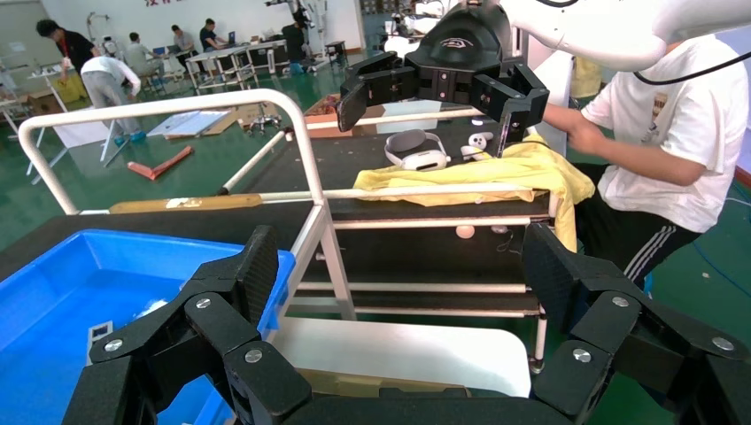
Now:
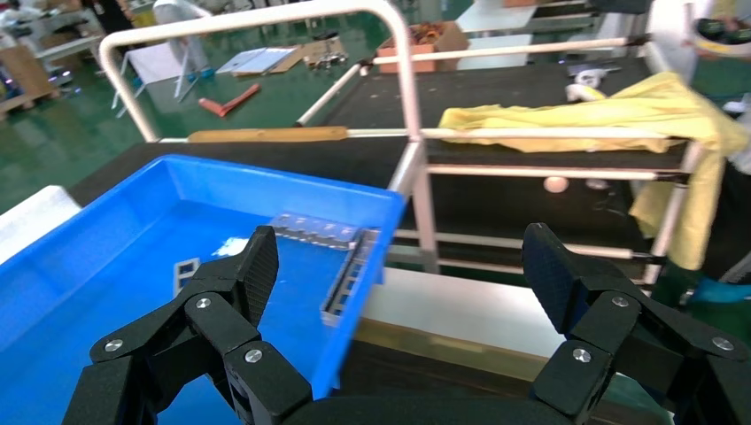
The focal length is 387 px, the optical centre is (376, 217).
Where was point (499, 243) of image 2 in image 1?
[415, 288]
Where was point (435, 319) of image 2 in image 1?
[343, 360]
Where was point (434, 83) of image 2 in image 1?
[352, 147]
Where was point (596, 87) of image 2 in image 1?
[484, 148]
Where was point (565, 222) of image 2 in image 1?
[473, 265]
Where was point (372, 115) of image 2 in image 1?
[295, 178]
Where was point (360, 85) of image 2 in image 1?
[285, 150]
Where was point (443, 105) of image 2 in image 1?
[358, 167]
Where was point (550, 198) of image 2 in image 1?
[460, 244]
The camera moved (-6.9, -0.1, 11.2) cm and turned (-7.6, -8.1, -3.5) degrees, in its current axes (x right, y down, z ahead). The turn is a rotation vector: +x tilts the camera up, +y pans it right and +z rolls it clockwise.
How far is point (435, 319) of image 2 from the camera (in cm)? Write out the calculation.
Same point in image 1: (343, 360)
Lens distortion: small
Without the rotation = (343, 360) rotated by (7.6, 8.1, 3.5) degrees = (391, 303)
Shift in x = 391 - 435 = -44 px
Pixels from centre = 391 - 376 = 15 px
Depth = (focal length * move right - pixels from centre * move ahead) / shift = (387 * (-6.9) - 15 * 11.2) / (-44) = (-2670.3 - 168) / (-44) = -2838.3 / (-44) = 64.5 cm
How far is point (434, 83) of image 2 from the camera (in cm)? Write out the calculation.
Same point in image 1: (352, 147)
Lens distortion: small
Without the rotation = (352, 147) rotated by (7.6, 8.1, 3.5) degrees = (413, 92)
Shift in x = 413 - 434 = -21 px
Pixels from centre = 413 - 376 = 37 px
Depth = (focal length * move right - pixels from centre * move ahead) / shift = (387 * (-6.9) - 37 * 11.2) / (-21) = (-2670.3 - 414.4) / (-21) = -3084.7 / (-21) = 146.9 cm
